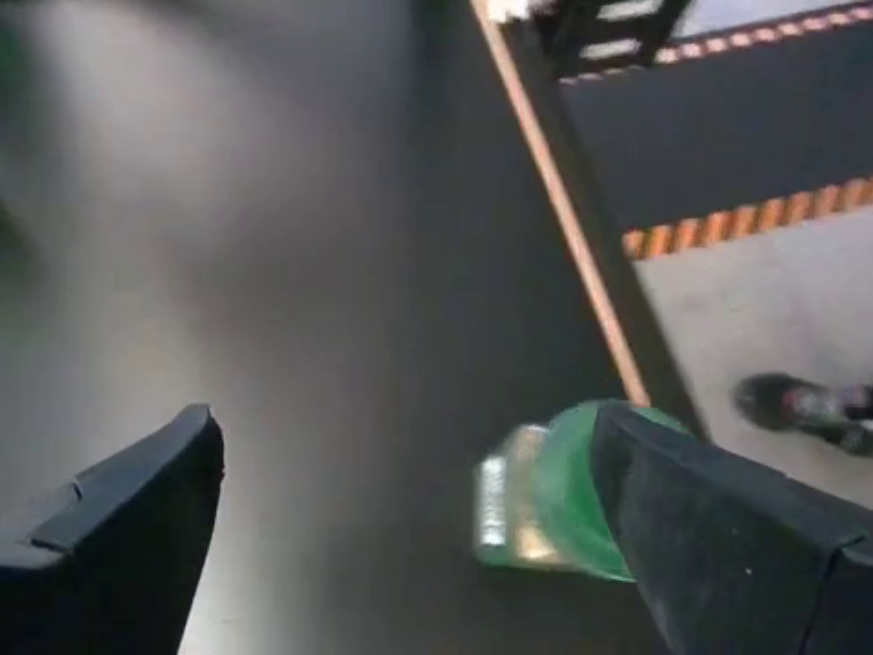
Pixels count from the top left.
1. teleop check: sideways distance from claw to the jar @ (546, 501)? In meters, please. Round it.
0.03 m to the right
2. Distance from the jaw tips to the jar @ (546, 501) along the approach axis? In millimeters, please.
17 mm
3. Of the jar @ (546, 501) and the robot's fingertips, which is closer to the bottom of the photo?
the jar @ (546, 501)
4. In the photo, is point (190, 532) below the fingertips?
yes
